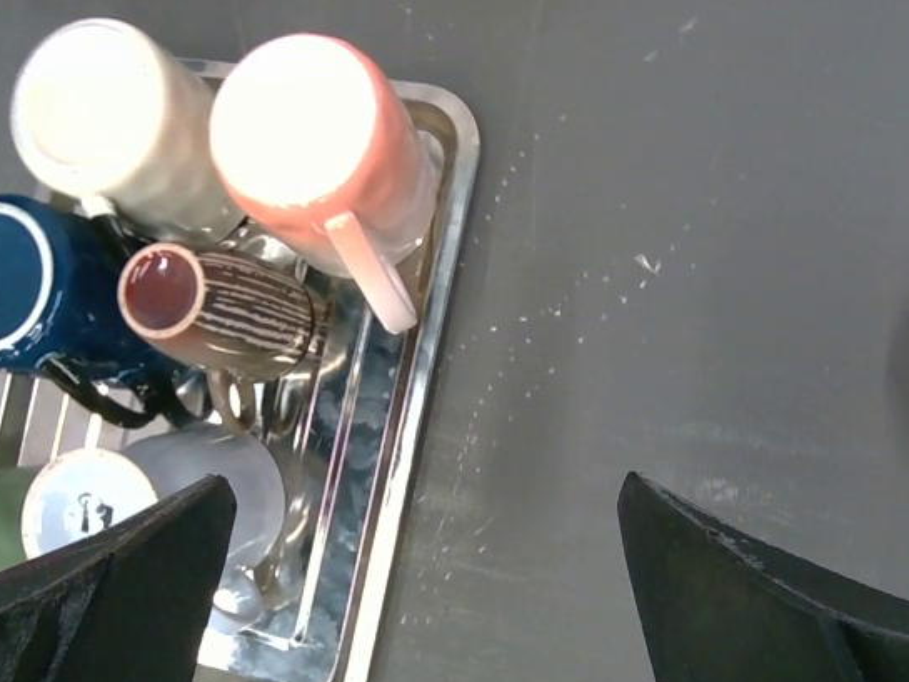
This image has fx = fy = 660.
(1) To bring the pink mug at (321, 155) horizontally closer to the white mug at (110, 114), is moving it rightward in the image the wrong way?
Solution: yes
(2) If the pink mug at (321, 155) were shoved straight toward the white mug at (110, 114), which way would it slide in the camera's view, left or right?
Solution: left
